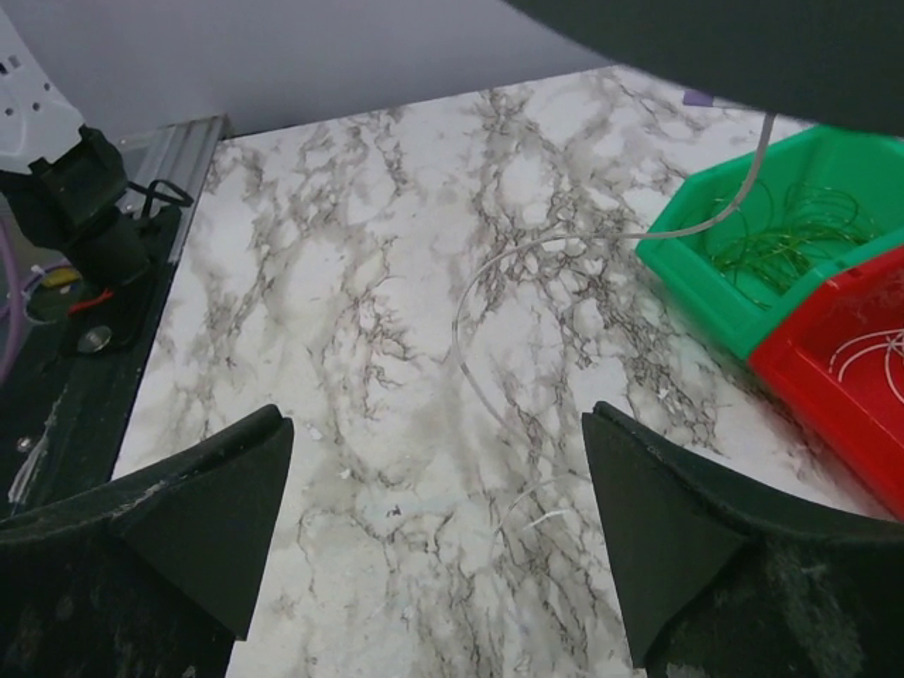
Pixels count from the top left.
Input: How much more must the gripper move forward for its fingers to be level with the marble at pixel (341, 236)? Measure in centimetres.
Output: 34.4 cm
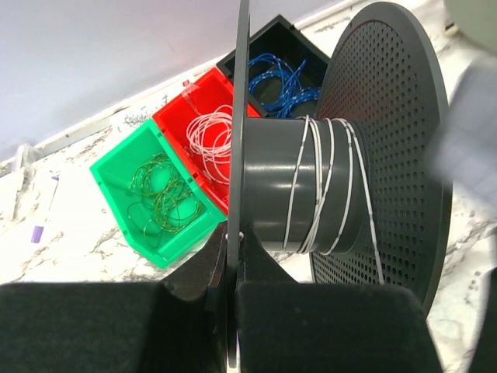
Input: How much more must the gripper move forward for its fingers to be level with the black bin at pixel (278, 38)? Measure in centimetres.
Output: 38.6 cm
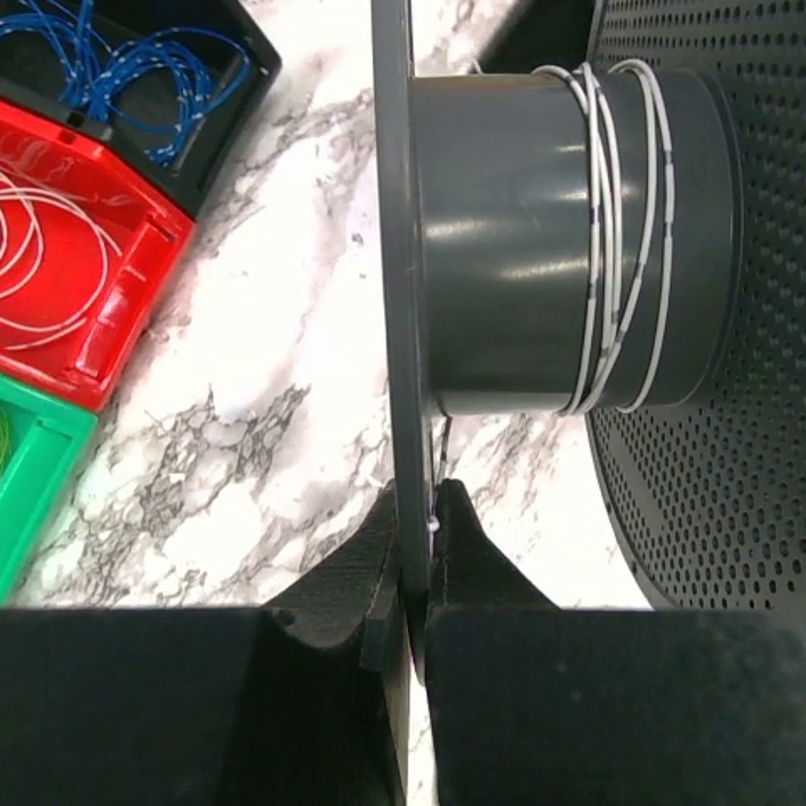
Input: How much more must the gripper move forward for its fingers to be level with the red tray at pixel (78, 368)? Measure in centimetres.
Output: 15.2 cm
